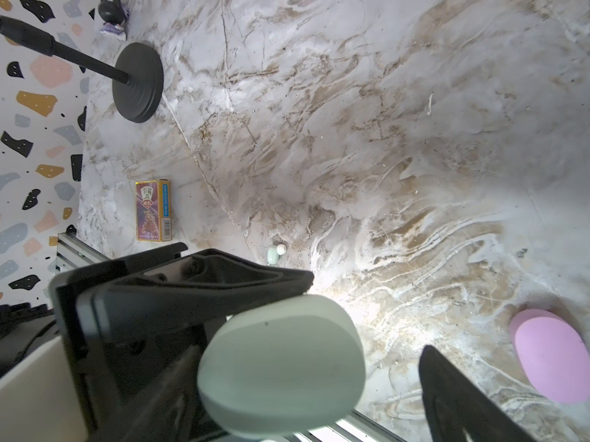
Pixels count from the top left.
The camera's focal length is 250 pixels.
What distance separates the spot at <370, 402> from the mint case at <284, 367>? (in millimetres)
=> It's about 239 mm.
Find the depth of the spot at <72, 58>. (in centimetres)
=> It's roughly 34.8 cm from the lens.
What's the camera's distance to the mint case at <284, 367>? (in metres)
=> That's 0.085 m.
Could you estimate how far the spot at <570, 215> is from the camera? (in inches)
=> About 7.1 in from the camera.
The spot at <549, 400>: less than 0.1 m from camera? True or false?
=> false
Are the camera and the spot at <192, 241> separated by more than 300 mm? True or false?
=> true
